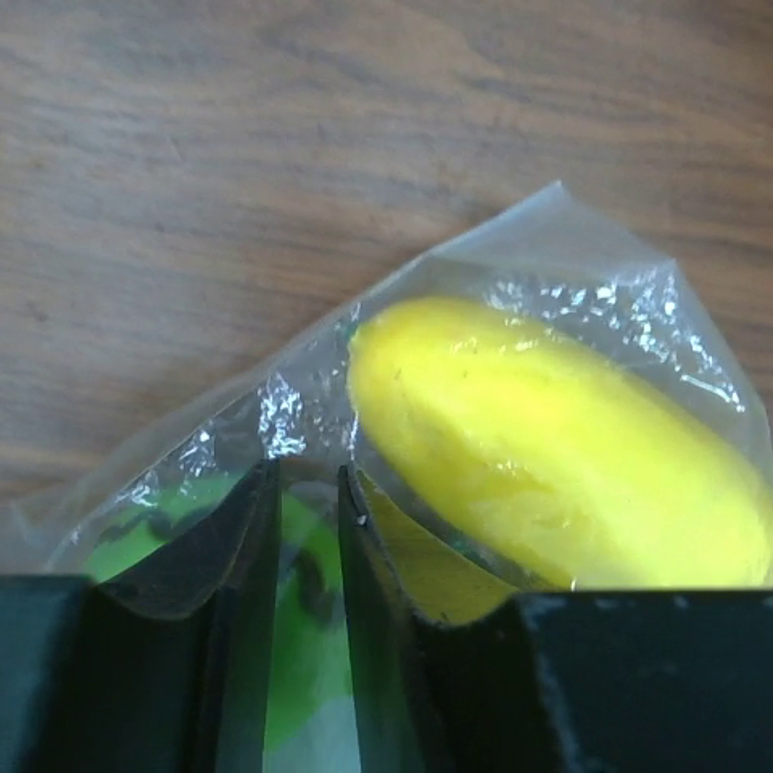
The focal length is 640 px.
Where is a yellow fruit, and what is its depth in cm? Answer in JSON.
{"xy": [551, 454], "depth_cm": 13.7}
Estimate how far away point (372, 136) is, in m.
0.182
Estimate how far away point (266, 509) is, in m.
0.110
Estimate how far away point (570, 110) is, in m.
0.179
